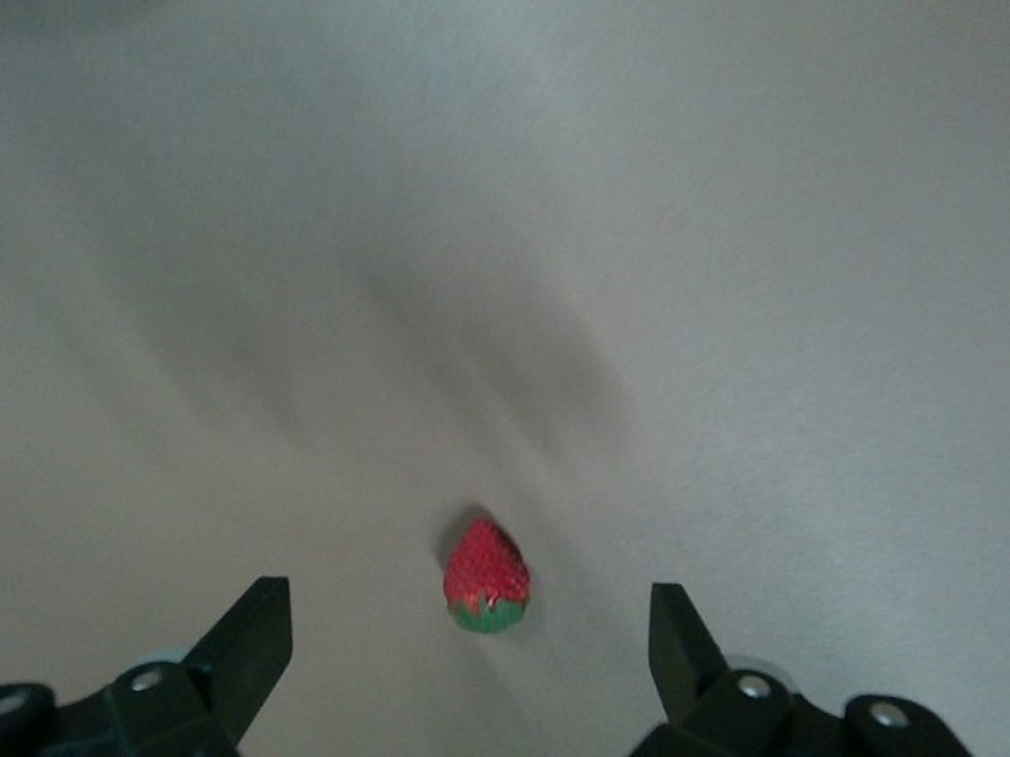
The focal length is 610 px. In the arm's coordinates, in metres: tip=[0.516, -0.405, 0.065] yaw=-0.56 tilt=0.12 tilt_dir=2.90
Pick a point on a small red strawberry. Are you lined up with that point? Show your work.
Small red strawberry: at (485, 584)
Spot straight below the gripper: (500, 535)
Error right in the image: about -0.003 m
Error up in the image: about -0.012 m
Image right, in the arm's axes = (cos(yaw), sin(yaw)) = (cos(-0.56), sin(-0.56)) = (0.847, -0.531)
Image up, in the arm's axes = (-sin(yaw), cos(yaw)) = (0.531, 0.847)
Move = error right * image right + error up * image up = -0.003 * (0.847, -0.531) + (-0.012) * (0.531, 0.847) = (-0.009, -0.009) m
Target = tip + move = (0.516, -0.405) + (-0.009, -0.009) = (0.507, -0.414) m
Length of the move = sqrt((-0.009)^2 + (-0.009)^2) = 0.013 m
Lined up (within 0.02 m)? 0.013 < 0.02, so yes
